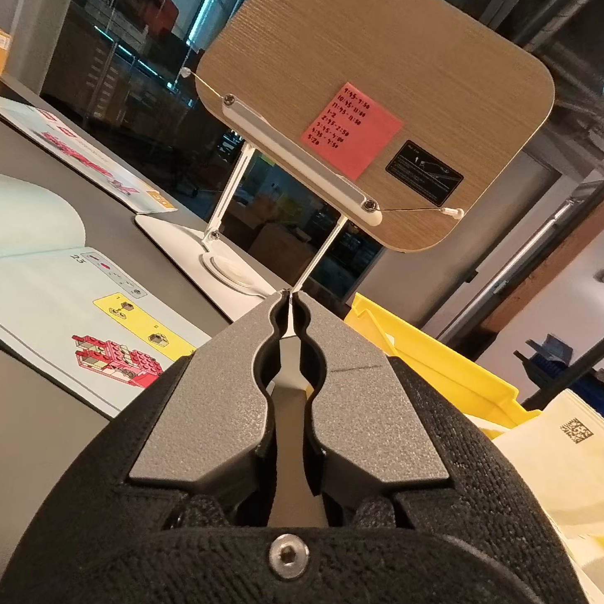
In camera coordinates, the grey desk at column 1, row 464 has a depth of 0.12 metres.
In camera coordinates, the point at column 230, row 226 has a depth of 3.06 metres.
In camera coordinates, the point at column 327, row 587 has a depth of 0.04 metres.
